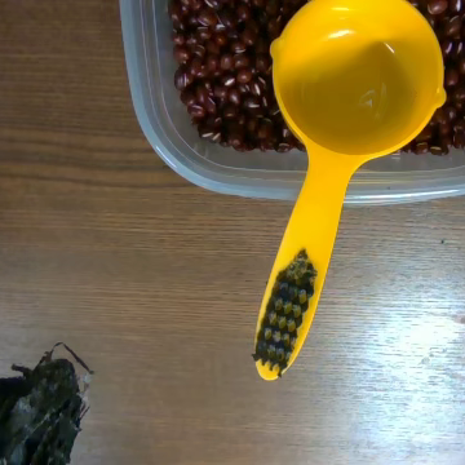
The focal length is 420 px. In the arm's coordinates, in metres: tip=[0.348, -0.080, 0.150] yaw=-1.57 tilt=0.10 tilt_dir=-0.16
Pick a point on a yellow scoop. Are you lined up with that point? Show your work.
Yellow scoop: pixel (357, 53)
Going straight down, the gripper lands at: (281, 264)
Offset right in the image ≈ 0.029 m
Offset up in the image ≈ 0.076 m
Image right, in the arm's axes = (cos(yaw), sin(yaw)) = (cos(-1.57), sin(-1.57)) = (0.001, -1.000)
Image up, in the arm's axes = (-sin(yaw), cos(yaw)) = (1.000, 0.001)
Move = offset right * image right + offset up * image up = 0.029 * (0.001, -1.000) + 0.076 * (1.000, 0.001) = (0.076, -0.029) m
New position = tip + move = (0.348, -0.080) + (0.076, -0.029) = (0.424, -0.109) m
Distance to move = sqrt(0.076^2 + (-0.029)^2) = 0.081 m
Lined up (within 0.02 m)? 0.081 >= 0.02, so no
